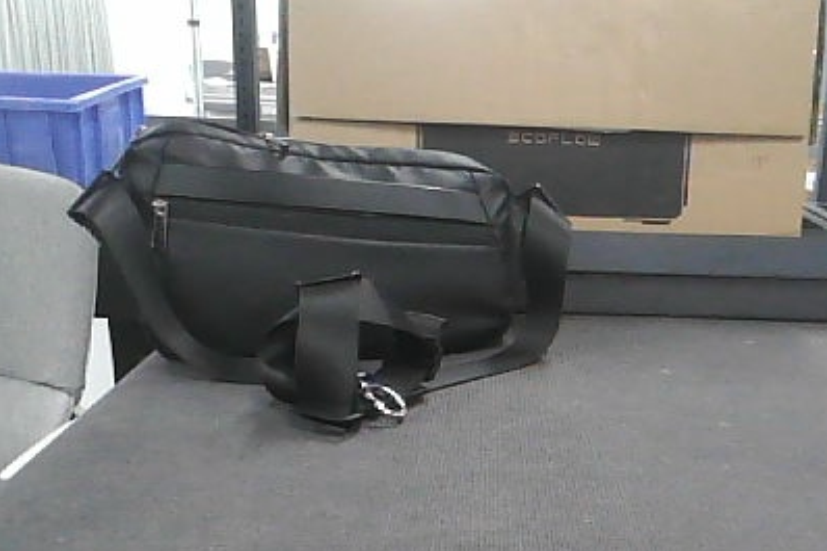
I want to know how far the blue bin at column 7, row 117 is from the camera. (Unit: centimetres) 130.4
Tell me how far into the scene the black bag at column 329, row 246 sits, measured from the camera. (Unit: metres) 0.738
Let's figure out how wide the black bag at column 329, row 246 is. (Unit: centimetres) 33.1
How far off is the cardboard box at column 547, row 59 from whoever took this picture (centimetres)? 86.1
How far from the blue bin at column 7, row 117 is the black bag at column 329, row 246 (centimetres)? 79.6
